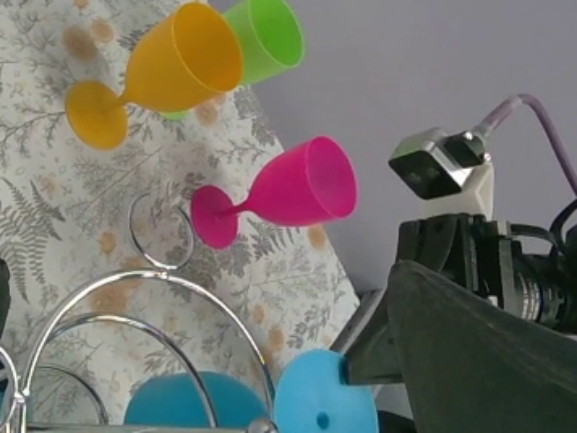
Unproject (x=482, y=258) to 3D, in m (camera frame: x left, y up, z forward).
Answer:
(-0.119, -0.026, 0.409)

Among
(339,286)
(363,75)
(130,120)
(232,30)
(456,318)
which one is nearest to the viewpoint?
(456,318)

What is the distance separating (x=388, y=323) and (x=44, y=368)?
0.302 metres

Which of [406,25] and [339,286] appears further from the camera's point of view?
[339,286]

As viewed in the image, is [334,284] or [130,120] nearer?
[130,120]

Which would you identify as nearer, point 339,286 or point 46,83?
point 46,83

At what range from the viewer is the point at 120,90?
25.92 inches

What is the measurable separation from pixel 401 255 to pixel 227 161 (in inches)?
15.29

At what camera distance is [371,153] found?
881mm

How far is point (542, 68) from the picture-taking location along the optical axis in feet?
2.429

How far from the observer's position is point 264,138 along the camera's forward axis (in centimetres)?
84.3

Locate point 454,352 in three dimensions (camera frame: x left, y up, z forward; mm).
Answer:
(-29, -24, 116)

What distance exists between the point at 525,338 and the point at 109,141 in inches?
22.71

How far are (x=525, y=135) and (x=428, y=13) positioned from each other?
0.185m

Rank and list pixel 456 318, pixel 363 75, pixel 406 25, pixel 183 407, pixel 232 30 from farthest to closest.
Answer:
pixel 363 75, pixel 406 25, pixel 232 30, pixel 183 407, pixel 456 318

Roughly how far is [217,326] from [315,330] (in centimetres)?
17.8

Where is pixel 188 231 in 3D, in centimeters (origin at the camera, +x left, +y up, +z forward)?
(11.1, -1.6, 68.9)

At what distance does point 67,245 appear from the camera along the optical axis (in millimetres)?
561

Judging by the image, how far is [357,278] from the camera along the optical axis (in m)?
0.990

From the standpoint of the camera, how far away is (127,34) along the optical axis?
0.686 metres

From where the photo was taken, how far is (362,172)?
2.962 ft

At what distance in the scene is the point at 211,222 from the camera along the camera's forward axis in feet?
2.353

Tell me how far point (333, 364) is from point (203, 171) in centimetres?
41.1
